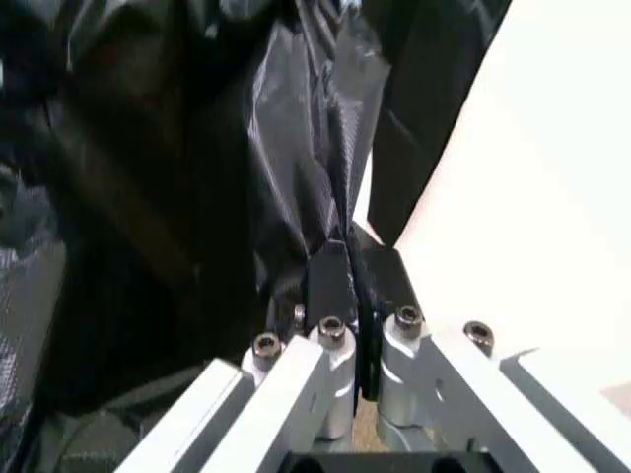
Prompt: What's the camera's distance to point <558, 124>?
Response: Somewhere near 32.8 cm.

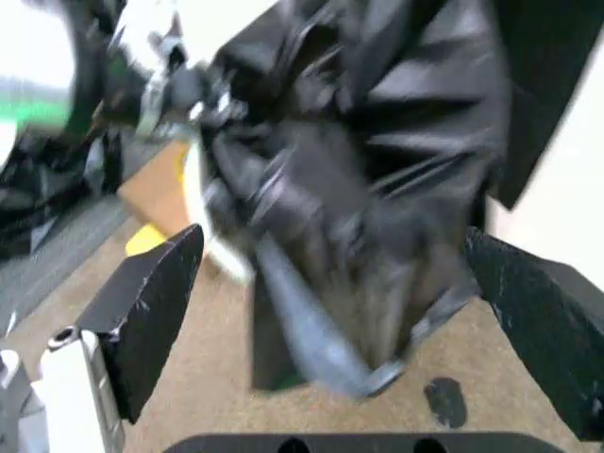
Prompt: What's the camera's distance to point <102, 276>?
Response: Somewhere near 62.9 cm.

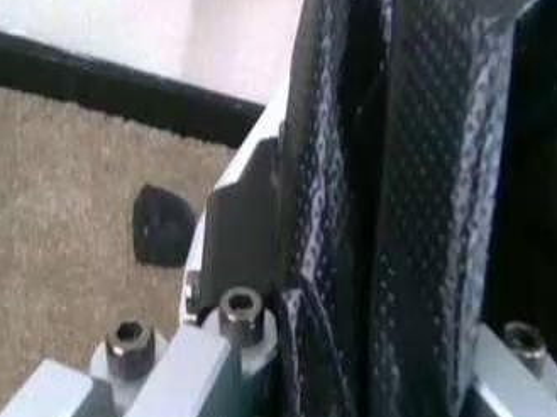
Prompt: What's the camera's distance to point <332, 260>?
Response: Somewhere near 8.3 cm.

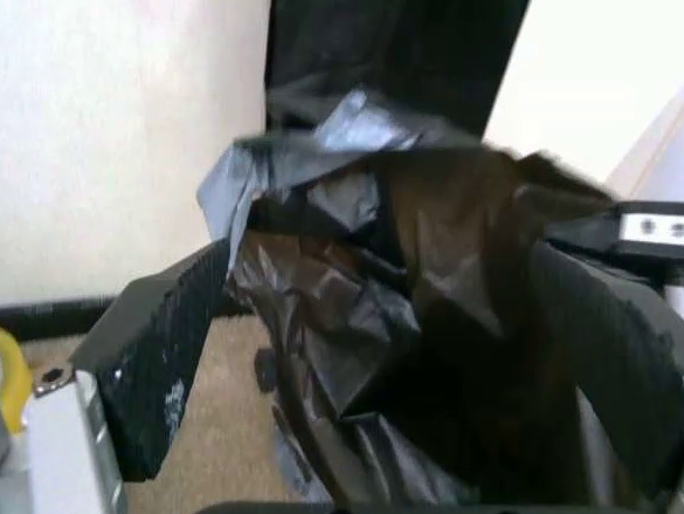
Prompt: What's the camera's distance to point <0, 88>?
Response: Somewhere near 36.9 cm.

